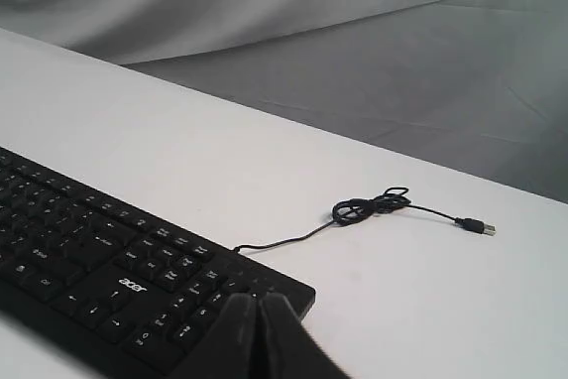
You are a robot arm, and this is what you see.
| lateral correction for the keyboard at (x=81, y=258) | Left. |
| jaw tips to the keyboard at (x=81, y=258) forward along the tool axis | 23.5 centimetres. |
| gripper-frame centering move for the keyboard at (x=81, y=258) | 12.5 centimetres left and 8.3 centimetres down. |
